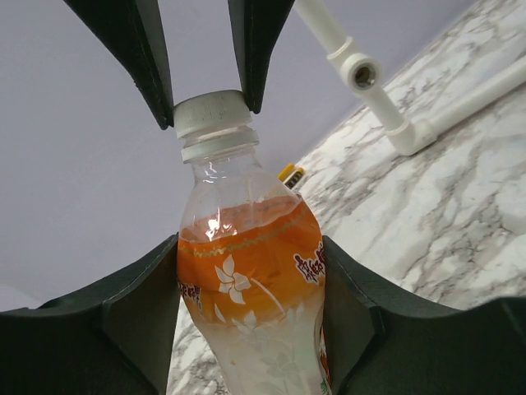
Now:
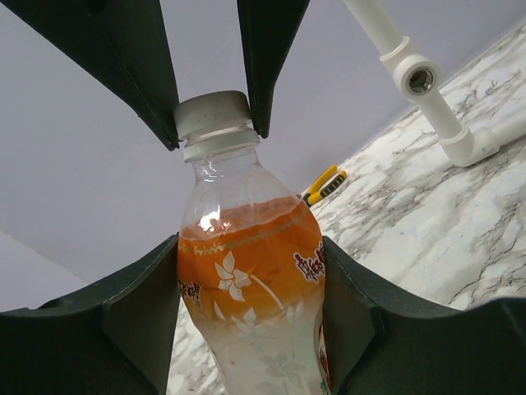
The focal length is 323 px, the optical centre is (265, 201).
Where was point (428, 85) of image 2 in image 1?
[371, 81]
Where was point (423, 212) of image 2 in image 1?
[376, 199]
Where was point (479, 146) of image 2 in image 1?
[420, 136]
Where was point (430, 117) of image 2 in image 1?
[375, 109]
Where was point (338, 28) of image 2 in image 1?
[287, 31]
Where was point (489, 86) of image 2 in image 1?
[425, 84]
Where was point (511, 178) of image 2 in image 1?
[448, 162]
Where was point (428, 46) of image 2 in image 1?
[370, 48]
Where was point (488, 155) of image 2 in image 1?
[428, 144]
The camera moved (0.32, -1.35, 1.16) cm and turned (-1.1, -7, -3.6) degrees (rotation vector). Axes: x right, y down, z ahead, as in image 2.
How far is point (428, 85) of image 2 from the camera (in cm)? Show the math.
In image 1: (371, 81)
Lens distortion: small
Corrected for the turn = (371, 81) rotated by (1.1, 7, 3.6) degrees = (426, 76)
Shift in y = 76 - 85 = -9 px, too small to triangulate
Estimated depth ~ 31.3 cm
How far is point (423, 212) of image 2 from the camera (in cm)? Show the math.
In image 1: (376, 199)
Lens distortion: small
Corrected for the turn = (376, 199) rotated by (1.1, 7, 3.6) degrees = (422, 201)
Shift in y = 201 - 212 = -11 px
Pixels from centre = 201 - 201 = 0 px
Depth = (focal length * move down - pixels from centre * move ahead) / shift = (323 * (-1.35) - 0 * 1.16) / (-11) = (-436.05 - 0) / (-11) = -436.05 / (-11) = 39.6 cm
